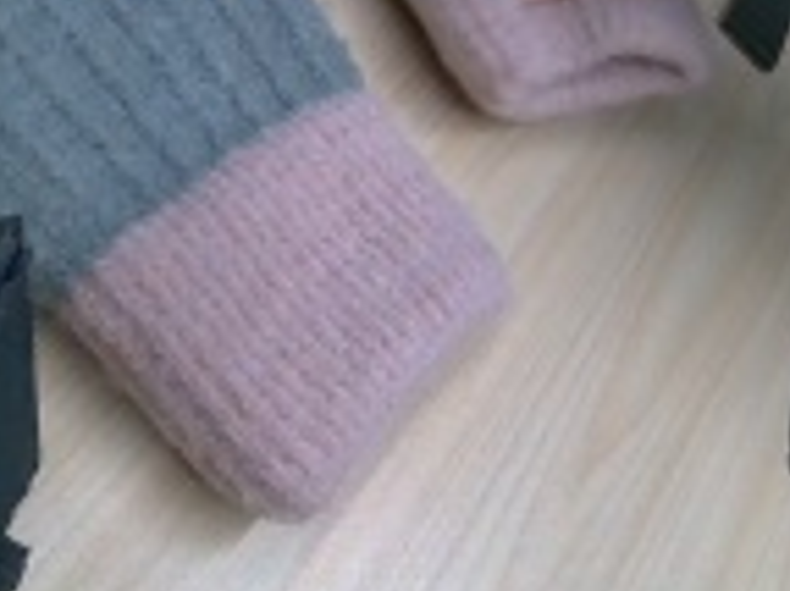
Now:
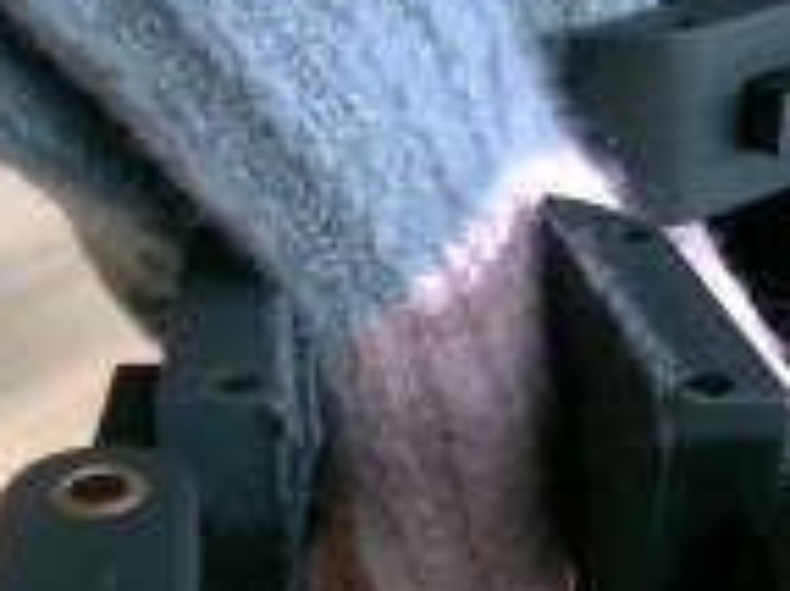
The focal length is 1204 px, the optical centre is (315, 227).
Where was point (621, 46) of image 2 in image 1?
moved
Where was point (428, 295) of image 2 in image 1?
moved
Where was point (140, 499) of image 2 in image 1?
on the gripper
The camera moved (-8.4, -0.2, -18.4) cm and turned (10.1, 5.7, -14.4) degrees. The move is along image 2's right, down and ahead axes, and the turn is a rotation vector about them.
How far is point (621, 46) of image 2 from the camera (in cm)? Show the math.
In image 1: it moved, so can't triangulate
Estimated depth ≈ 12.7 cm
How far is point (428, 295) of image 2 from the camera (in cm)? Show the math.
In image 1: it moved, so can't triangulate
Estimated depth ≈ 9.3 cm
